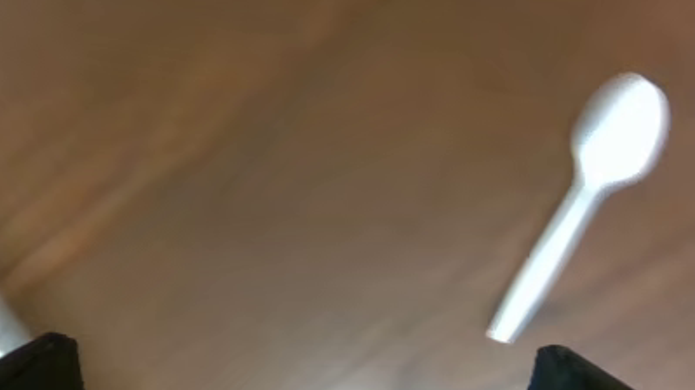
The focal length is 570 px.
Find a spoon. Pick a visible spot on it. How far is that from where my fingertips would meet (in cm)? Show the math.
Where the fingertips would meet: at (300, 384), depth ~ 9.5 cm
Spoon: at (617, 138), depth ~ 31.6 cm
Forward = object depth - fingertip depth = 31.6 - 9.5 = 22.1 cm
Right of the fingertips ~ 17.8 cm
Down from the fingertips ~ -5.6 cm
Distance = sqrt(forward**2 + right**2 + down**2) = sqrt(22.1**2 + 17.8**2 + (-5.6)**2) = 28.9 cm
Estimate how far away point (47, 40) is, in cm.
35.8
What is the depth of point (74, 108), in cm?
35.6
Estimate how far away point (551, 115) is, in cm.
32.1
